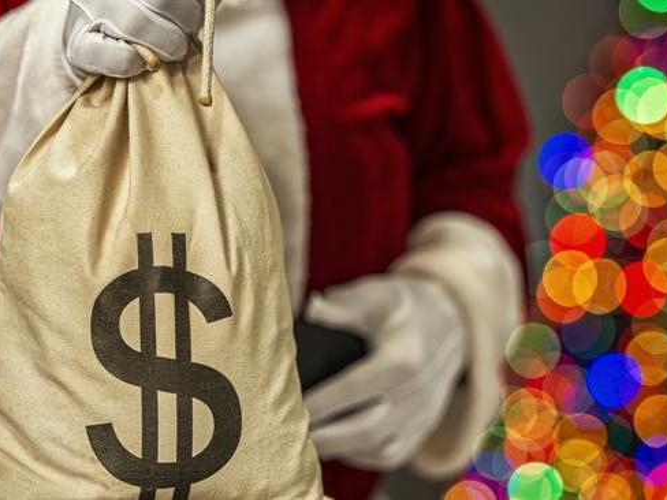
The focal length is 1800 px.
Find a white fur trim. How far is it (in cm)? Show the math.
Position in the image: (483, 316)
Edge pixels: (461, 471), (469, 215)
Span in the image = √((469 − 461)² + (471 − 215)²) = 256 px
Physical span ≈ 18.1 cm
Distance from the camera = focal length × physical span / span in the image = 1800 × 18.1 / 256 = 127.3 cm
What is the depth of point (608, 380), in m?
1.823
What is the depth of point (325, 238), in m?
1.150
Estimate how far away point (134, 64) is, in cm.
91.5
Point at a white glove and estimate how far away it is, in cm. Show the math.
Position in the image: (388, 370)
Edge pixels: (360, 466), (410, 276)
Span in the image = √((410 − 360)² + (466 − 276)²) = 196 px
Physical span ≈ 12.8 cm
Distance from the camera = focal length × physical span / span in the image = 1800 × 12.8 / 196 = 117.6 cm
